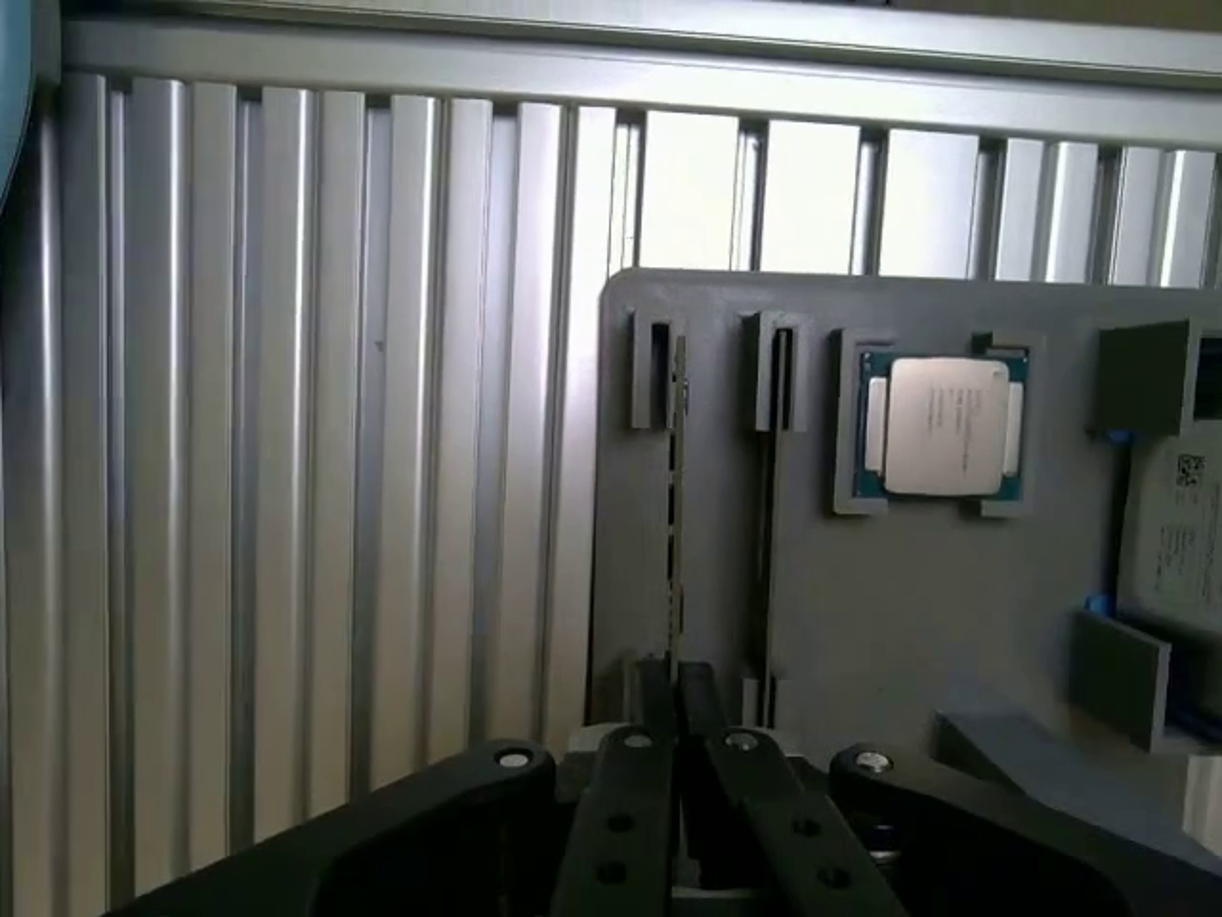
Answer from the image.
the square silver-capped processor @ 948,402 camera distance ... 22.9 cm
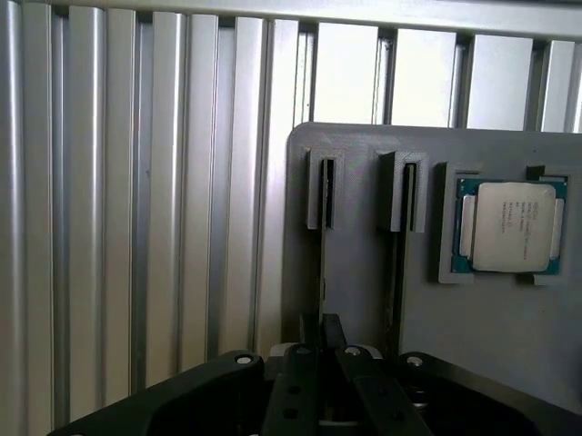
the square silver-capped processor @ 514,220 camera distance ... 16.6 cm
